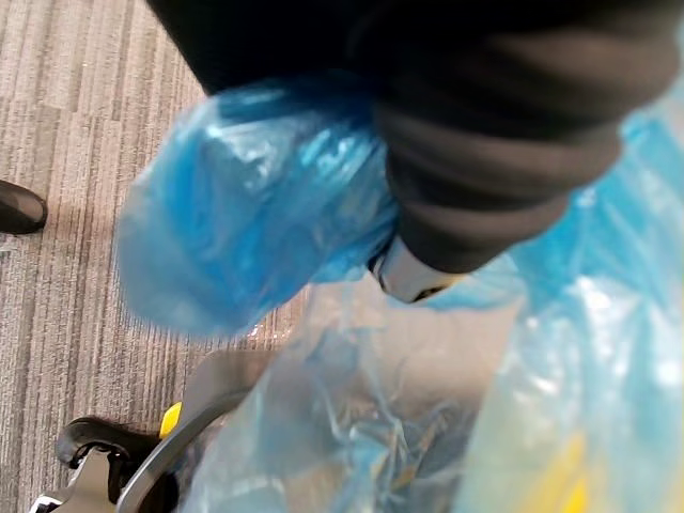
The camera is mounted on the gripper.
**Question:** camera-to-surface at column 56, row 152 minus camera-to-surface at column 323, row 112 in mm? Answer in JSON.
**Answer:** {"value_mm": 430}

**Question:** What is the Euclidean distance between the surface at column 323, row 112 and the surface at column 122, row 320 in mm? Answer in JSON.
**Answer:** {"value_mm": 591}

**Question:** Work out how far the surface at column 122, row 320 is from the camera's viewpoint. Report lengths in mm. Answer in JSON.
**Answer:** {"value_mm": 521}

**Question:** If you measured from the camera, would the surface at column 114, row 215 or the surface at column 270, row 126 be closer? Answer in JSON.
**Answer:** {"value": "surface at column 270, row 126"}

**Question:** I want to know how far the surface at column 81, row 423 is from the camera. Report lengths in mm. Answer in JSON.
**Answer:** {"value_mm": 472}

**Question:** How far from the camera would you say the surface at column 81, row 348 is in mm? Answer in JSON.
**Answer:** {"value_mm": 497}

